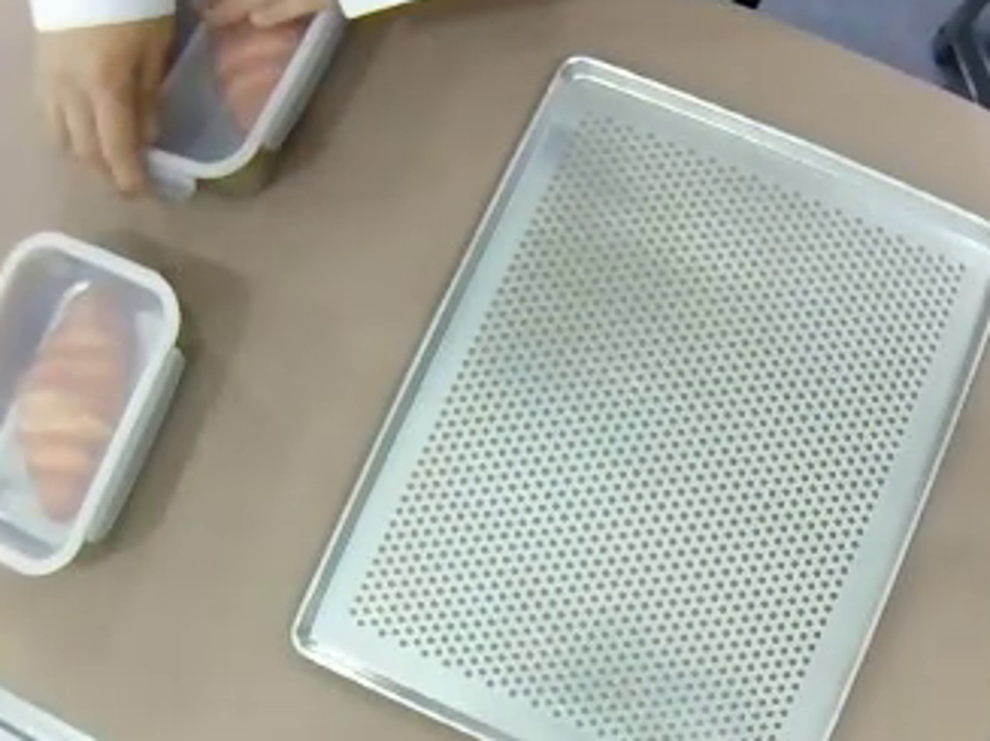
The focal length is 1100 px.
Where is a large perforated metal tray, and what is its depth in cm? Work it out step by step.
Pixel: (685, 437)
Edges: (421, 342), (902, 555)
Span in pixels = sqrt((902 - 421)^2 + (555 - 342)^2) = 526 px
Physical span: about 31.0 cm
Depth = focal length * physical span / span in pixels = 1100 * 31.0 / 526 = 64.8 cm
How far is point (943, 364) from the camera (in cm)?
63.0
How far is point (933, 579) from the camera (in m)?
0.62
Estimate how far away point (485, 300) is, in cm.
65.3
